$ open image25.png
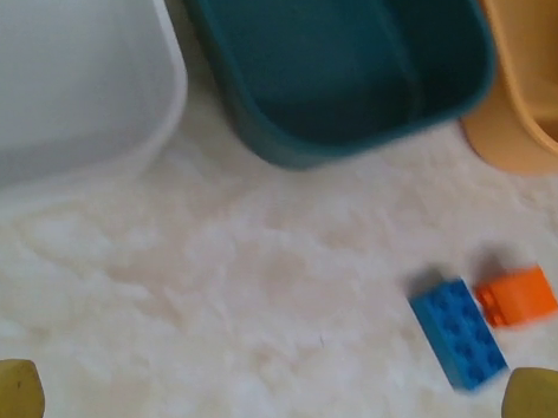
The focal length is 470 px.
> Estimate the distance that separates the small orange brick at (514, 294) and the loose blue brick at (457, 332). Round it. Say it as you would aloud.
five centimetres
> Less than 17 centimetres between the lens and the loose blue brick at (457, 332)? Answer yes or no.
no
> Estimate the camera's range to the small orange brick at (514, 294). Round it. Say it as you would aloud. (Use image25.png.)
twenty-nine centimetres
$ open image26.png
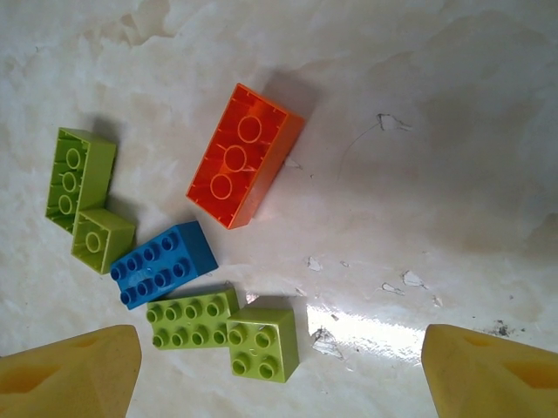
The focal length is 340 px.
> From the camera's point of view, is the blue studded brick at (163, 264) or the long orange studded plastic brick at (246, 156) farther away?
the blue studded brick
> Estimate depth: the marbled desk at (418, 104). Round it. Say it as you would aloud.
fifteen centimetres
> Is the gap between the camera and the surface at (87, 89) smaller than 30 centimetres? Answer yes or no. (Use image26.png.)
yes
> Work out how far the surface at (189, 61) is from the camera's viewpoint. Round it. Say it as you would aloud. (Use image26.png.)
twenty centimetres
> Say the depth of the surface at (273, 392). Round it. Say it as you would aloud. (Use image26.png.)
twenty centimetres
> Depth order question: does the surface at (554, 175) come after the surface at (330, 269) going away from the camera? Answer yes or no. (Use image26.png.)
no
